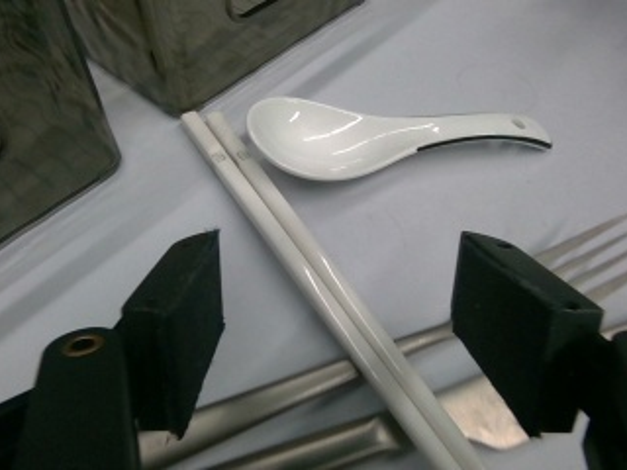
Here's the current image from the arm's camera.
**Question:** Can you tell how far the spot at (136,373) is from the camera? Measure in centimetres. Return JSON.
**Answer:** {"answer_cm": 6.7}

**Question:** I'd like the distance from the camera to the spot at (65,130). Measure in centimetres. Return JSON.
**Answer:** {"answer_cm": 14.1}

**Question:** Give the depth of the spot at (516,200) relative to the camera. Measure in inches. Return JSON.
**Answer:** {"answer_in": 6.9}

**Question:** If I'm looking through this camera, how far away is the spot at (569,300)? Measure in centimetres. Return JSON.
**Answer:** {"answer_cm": 7.1}

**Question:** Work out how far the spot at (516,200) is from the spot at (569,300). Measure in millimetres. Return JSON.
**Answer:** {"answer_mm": 115}

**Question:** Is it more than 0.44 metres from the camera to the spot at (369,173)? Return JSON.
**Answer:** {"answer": false}

